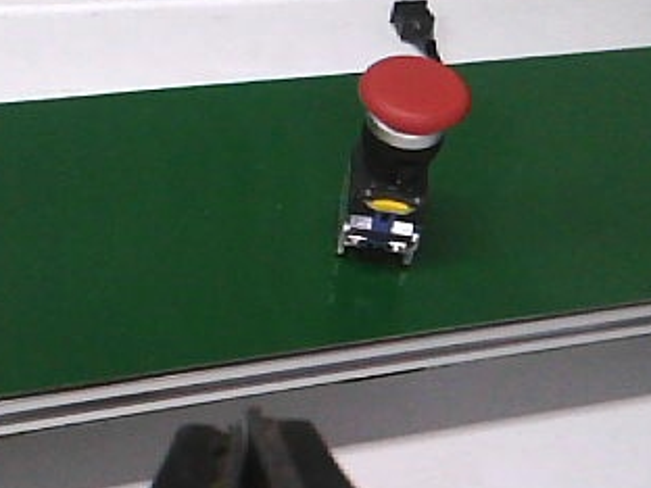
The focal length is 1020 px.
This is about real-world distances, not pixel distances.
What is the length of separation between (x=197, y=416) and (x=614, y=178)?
20.2cm

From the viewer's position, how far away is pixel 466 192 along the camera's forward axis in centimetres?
42.8

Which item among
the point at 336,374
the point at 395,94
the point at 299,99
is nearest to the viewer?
the point at 395,94

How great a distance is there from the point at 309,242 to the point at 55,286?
9.9 centimetres

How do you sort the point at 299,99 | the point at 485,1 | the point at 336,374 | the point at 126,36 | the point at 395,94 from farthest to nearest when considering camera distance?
the point at 485,1
the point at 126,36
the point at 299,99
the point at 336,374
the point at 395,94

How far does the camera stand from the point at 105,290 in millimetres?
366

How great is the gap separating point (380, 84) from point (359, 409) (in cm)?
15.1

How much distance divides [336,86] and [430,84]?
116mm

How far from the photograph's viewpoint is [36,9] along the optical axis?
1.908ft

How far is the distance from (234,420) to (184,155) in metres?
0.112

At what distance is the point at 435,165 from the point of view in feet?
1.434

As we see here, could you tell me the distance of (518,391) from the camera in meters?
0.454

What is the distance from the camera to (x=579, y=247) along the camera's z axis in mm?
416

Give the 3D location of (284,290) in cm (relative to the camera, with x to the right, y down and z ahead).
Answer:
(-1.5, 1.7, 37.8)

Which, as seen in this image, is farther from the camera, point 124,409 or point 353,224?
point 353,224

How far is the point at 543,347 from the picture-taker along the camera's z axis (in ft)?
1.320

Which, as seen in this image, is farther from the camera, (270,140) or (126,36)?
(126,36)

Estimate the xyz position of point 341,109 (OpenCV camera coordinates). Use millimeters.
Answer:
(7, -59, 453)

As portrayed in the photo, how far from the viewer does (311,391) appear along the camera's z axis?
43.5cm

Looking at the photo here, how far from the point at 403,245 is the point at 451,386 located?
92mm

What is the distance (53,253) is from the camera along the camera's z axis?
1.226 ft

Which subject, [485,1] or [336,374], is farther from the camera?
[485,1]

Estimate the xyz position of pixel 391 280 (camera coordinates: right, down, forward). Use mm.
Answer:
(25, 14, 389)
